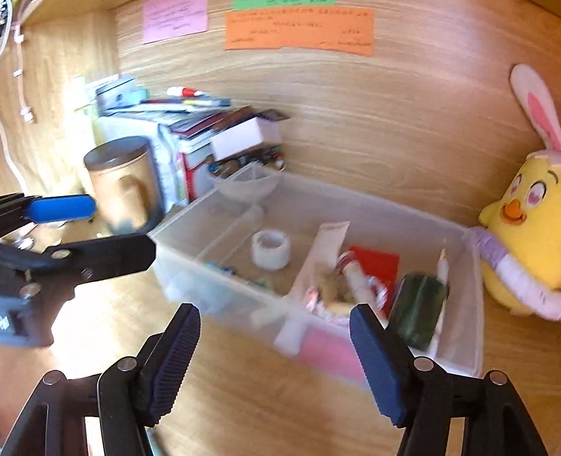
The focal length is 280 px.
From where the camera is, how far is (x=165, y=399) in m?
0.06

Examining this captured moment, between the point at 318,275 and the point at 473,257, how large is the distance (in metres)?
0.14

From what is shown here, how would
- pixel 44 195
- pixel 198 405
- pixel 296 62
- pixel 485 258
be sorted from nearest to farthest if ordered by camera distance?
pixel 198 405 → pixel 485 258 → pixel 296 62 → pixel 44 195

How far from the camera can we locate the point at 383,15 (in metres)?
0.24

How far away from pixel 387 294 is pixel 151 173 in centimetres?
29.7

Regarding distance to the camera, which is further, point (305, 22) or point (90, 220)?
point (90, 220)

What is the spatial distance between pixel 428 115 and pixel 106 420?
38.2cm

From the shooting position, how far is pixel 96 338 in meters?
0.21

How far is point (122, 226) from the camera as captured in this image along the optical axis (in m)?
0.31

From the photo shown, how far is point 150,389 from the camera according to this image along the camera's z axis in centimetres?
5.9

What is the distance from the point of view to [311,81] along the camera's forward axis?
330 millimetres

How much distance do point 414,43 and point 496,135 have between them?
0.15 metres

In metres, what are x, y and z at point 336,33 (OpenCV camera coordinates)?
(0.070, -0.243, 0.277)

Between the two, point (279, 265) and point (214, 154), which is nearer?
point (279, 265)

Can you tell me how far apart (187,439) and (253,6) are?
47.7 cm

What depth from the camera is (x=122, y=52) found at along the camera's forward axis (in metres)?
0.40

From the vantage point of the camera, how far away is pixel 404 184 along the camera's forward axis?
35.2cm

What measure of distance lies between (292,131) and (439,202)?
0.23m

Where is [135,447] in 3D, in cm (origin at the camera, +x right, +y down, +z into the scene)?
(-3.1, 4.7, 3.9)

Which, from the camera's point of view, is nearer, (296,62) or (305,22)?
(305,22)

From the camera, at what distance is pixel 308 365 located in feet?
0.65

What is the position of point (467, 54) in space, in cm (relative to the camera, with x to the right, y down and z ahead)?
(22.0, -20.7, 22.0)

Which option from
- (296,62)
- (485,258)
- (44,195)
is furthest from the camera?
(44,195)
